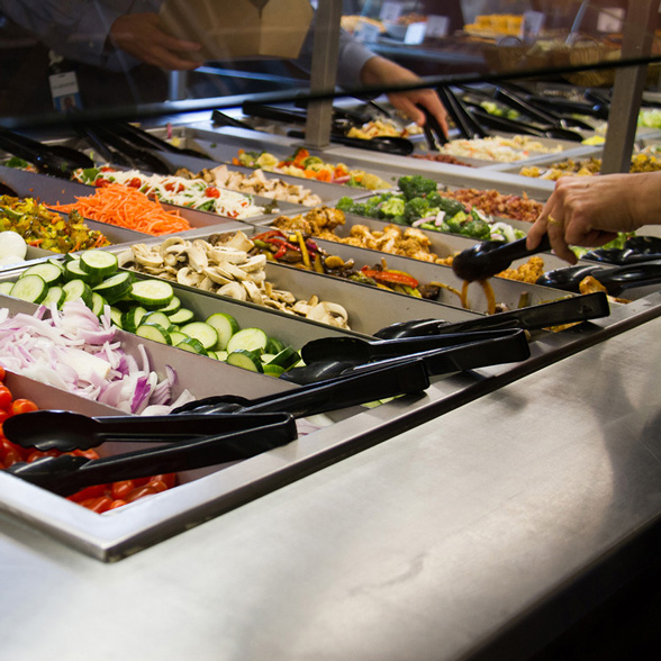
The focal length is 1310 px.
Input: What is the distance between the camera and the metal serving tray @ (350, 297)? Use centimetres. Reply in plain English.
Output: Seen from the camera, the metal serving tray @ (350, 297) lies at a depth of 138 centimetres.
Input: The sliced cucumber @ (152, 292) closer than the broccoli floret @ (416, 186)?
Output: Yes
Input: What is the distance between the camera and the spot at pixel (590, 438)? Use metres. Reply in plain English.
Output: The depth of the spot at pixel (590, 438) is 1.00 metres.
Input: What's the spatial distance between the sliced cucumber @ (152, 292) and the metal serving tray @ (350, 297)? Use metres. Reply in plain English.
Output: Measured point to point, the sliced cucumber @ (152, 292) and the metal serving tray @ (350, 297) are 0.21 metres apart.
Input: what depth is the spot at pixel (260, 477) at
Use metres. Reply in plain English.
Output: Measured from the camera, the spot at pixel (260, 477) is 0.91 metres away.
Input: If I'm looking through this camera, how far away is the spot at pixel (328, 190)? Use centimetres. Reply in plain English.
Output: Seen from the camera, the spot at pixel (328, 190) lies at a depth of 182 centimetres.
